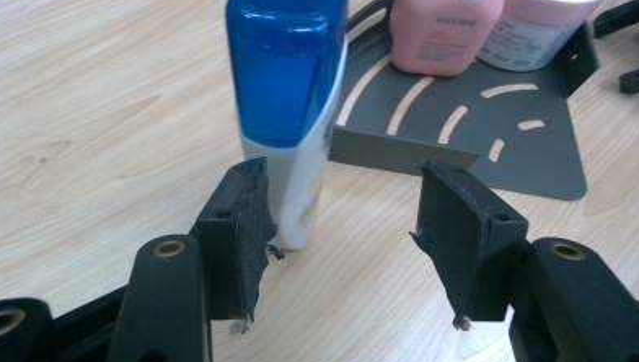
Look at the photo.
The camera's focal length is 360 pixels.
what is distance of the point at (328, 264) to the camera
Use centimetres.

22.9

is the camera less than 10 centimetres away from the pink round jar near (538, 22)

no

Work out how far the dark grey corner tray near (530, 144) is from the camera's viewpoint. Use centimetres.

28.5

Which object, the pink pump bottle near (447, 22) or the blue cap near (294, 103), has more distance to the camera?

pink pump bottle

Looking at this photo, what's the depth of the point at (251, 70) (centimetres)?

9.8

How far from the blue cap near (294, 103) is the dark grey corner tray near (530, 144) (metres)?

0.254

